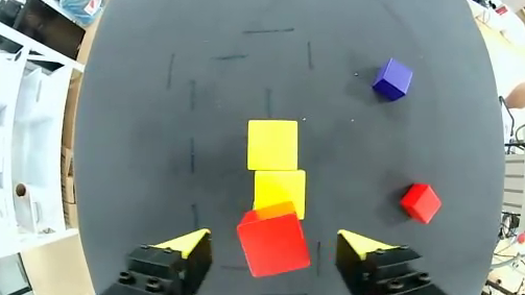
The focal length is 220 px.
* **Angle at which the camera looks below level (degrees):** 83 deg
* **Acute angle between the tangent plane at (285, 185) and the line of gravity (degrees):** 87 deg
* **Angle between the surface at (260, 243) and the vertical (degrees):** 85 deg
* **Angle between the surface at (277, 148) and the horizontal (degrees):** 0 deg
